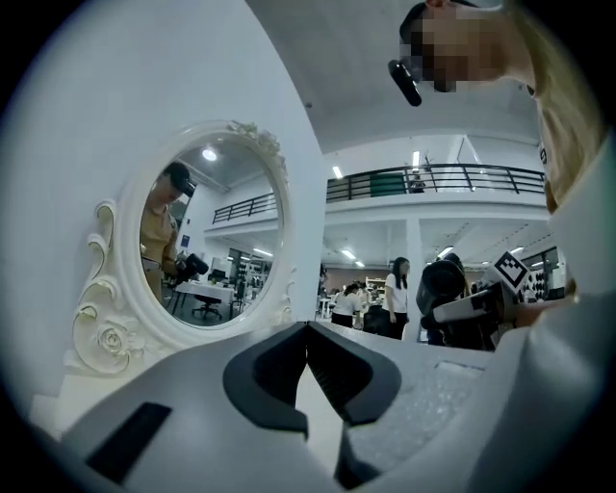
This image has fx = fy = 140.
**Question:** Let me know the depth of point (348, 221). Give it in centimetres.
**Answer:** 280.9 cm

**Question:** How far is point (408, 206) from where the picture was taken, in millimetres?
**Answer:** 2232 mm

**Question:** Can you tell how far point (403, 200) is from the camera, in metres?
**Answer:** 2.256 m

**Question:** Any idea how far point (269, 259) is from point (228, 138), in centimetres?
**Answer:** 43.4 cm

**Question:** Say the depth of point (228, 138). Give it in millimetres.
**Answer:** 329 mm

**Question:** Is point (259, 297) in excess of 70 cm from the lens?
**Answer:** nope

